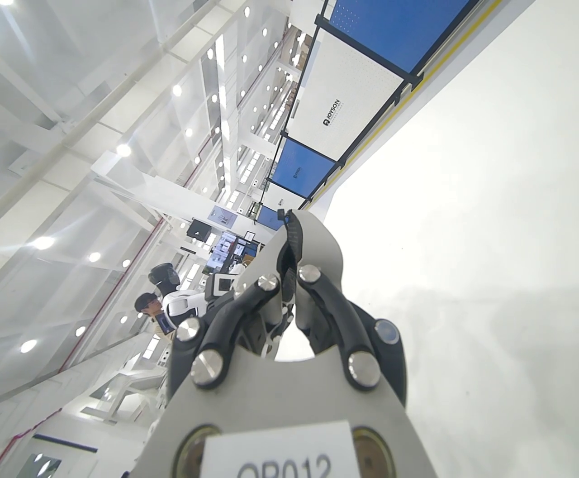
What's the distance to the point at [259, 153] from the camera position? Tell me briefly.
=> Roughly 714 centimeters.
Between the point at [328, 128] and the point at [136, 145], which is at greater depth? Tell me briefly.
=> The point at [136, 145] is further away.
Check whether the distance from the camera to the point at [201, 224] is below 1000 centimeters. Return a boolean.
=> True
Estimate, in the real 3D scene, the distance from the point at [402, 21] to the point at [136, 145]. Tell me briefly.
=> 557 centimeters or so.
Seen from the camera, which is farther off, the point at [402, 21] or the point at [212, 21]? Tell me briefly.
=> The point at [212, 21], it's more distant.
Estimate the distance that separates the point at [229, 225] and the point at [212, 21]. Tell me briefly.
=> That's roughly 515 centimeters.
